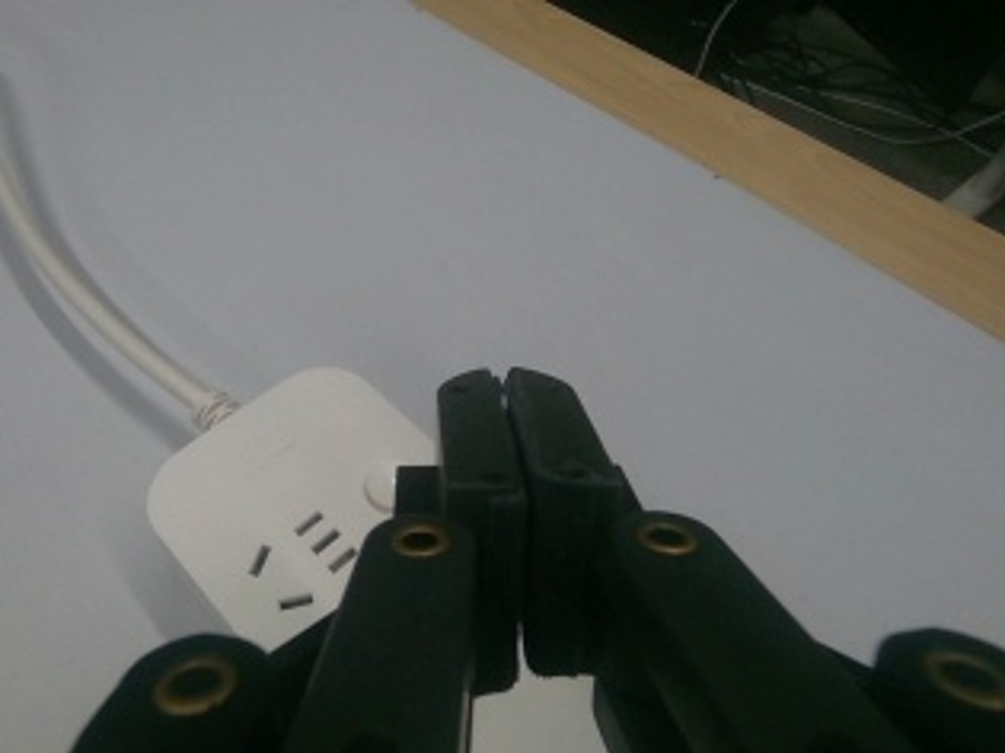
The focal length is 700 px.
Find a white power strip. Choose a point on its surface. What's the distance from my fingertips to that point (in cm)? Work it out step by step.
Where the fingertips would meet: pixel (478, 422), depth ~ 11.2 cm
White power strip: pixel (272, 496), depth ~ 17.3 cm
Forward = object depth - fingertip depth = 17.3 - 11.2 = 6.1 cm
Right of the fingertips ~ -4.6 cm
Down from the fingertips ~ 2.2 cm
Total distance = sqrt(forward**2 + right**2 + down**2) = sqrt(6.1**2 + (-4.6)**2 + 2.2**2) = 8.0 cm
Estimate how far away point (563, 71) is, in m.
0.37
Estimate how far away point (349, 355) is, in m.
0.24
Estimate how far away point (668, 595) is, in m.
0.06
